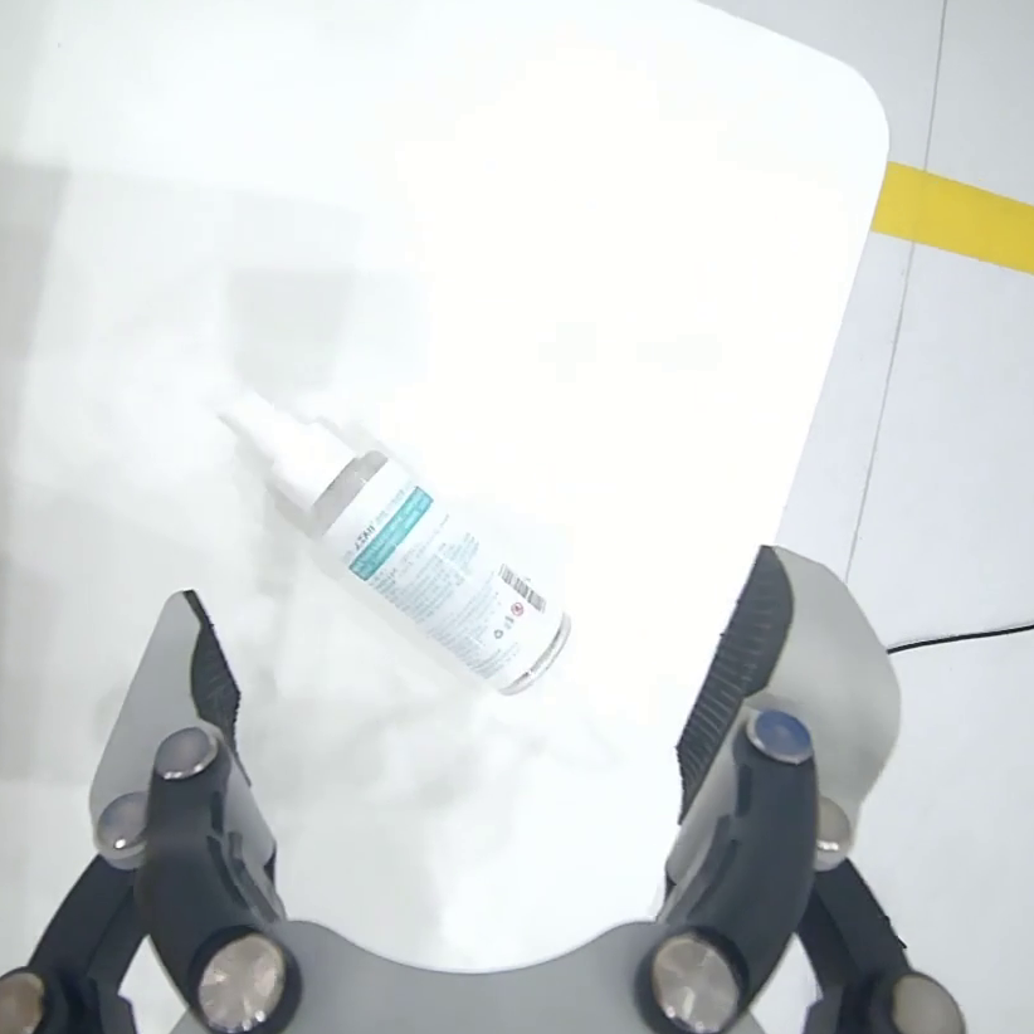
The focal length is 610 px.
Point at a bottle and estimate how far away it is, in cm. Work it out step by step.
Location: (395, 541)
Edges: (233, 405), (548, 666)
Size in pixels = sqrt((548 - 233)**2 + (666 - 405)**2) = 409 px
Actual size ~ 14.0 cm
Depth = focal length * actual size / size in pixels = 610 * 14.0 / 409 = 20.9 cm
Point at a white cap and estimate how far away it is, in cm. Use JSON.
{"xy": [306, 458], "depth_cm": 20.1}
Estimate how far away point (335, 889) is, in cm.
26.2
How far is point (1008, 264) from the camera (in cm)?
87.6
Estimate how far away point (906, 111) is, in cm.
82.3
